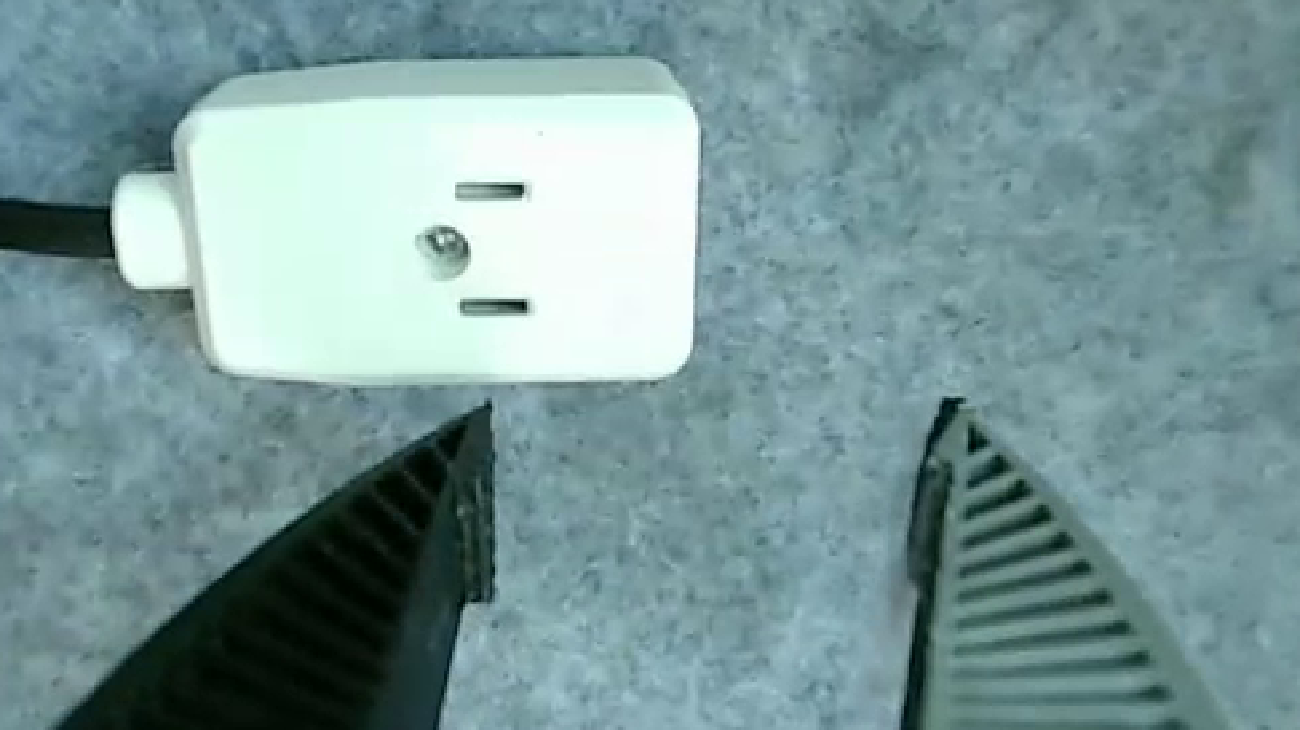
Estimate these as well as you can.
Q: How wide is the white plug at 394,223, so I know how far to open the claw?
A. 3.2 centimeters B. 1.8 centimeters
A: A
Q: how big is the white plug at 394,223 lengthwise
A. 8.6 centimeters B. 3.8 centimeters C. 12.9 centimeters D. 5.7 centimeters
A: D
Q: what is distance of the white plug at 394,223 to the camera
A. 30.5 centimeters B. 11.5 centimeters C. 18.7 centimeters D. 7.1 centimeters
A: B
